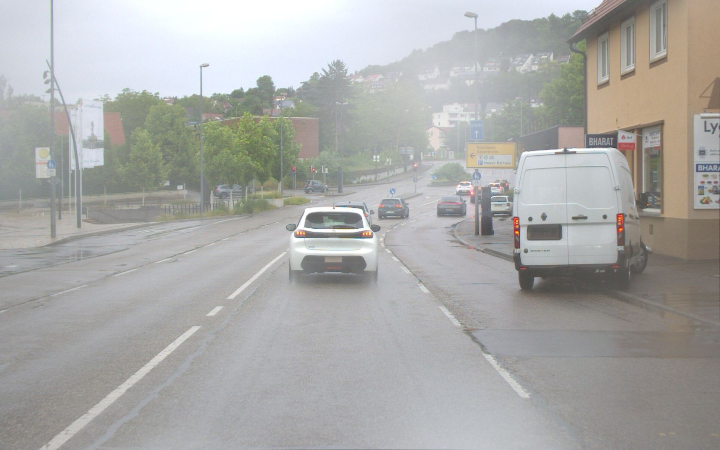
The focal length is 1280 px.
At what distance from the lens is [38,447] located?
312 inches

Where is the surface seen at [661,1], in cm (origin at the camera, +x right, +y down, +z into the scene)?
(799, -572, 3375)

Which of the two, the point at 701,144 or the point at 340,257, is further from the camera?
the point at 701,144

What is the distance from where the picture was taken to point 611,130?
1592 inches

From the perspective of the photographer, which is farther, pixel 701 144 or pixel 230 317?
pixel 701 144

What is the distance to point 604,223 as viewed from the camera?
22087 mm

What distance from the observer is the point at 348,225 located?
2348cm

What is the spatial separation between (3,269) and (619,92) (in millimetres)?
19472

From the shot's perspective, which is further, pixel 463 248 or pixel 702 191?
pixel 463 248

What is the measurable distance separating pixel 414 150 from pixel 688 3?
94.8 ft

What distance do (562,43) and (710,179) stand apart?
29028 millimetres

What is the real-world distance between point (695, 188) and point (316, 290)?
41.8 feet

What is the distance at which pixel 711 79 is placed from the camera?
3006cm

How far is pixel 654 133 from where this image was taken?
35005mm

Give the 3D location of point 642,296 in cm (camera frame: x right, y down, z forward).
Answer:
(466, 123, 2101)

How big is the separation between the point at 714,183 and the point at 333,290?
12.5 m

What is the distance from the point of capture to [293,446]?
26.6 feet

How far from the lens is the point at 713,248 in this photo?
30.1 metres

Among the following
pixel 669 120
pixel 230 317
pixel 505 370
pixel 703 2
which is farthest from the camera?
pixel 669 120

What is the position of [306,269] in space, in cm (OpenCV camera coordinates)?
(-93, 89, 2340)

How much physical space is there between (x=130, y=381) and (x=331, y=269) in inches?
520

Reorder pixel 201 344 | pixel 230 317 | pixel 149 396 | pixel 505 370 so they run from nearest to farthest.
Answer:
pixel 149 396 → pixel 505 370 → pixel 201 344 → pixel 230 317

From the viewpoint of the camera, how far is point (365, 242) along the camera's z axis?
77.1 ft
